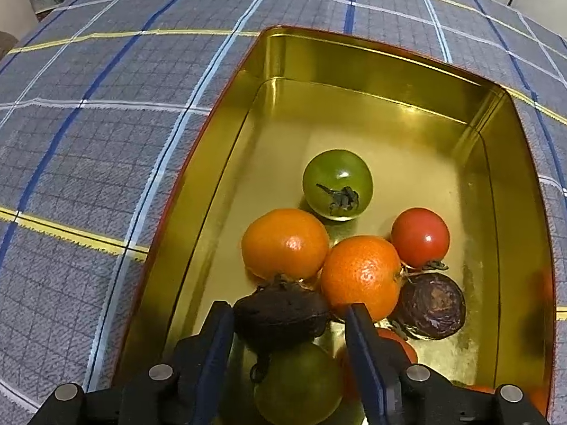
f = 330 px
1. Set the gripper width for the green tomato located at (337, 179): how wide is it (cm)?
3.5 cm
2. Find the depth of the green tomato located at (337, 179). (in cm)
15.2 cm
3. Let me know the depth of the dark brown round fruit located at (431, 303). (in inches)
5.4 in
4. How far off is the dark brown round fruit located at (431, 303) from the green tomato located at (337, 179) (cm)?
7.3 cm
